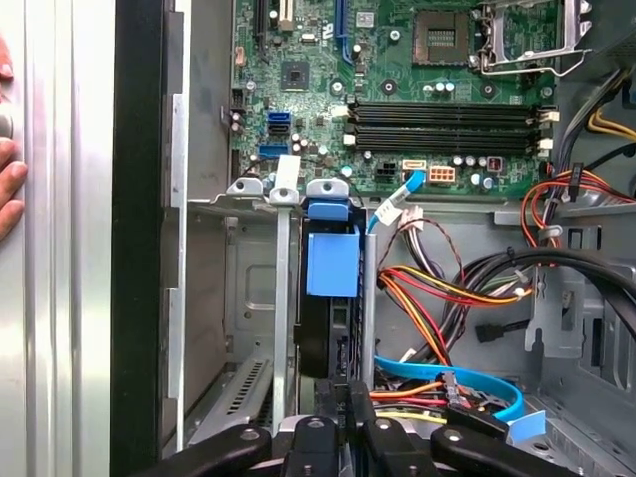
Query: Distance of pixel x=55, y=263 from the lens? Measure in m. Reply in plain English.
Result: 0.332 m from the camera.
Query: Find the depth of pixel x=287, y=230. Measure in m. Reply in plain English.
Result: It's roughly 0.167 m from the lens.
Query: When you look at this picture and think about how far things are from the camera, which would you say is nearer, pixel x=238, y=422 or pixel x=520, y=101? Reply in plain English.
Result: Pixel x=238, y=422 is in front.
Query: please estimate depth for pixel x=506, y=20
Measure in m. Reply in plain English.
Result: Roughly 0.299 m.
Query: depth from camera for pixel x=283, y=131
Measure in m. Reply in plain English.
Result: Pixel x=283, y=131 sits about 0.300 m away.
Query: What is the depth value of pixel x=564, y=225? Measure in m. Reply in plain English.
Result: Pixel x=564, y=225 sits about 0.278 m away.
Query: What's the length of the vector from pixel x=55, y=263 to pixel x=520, y=101? Measure in m. Reply in plain English.
Result: 0.398 m
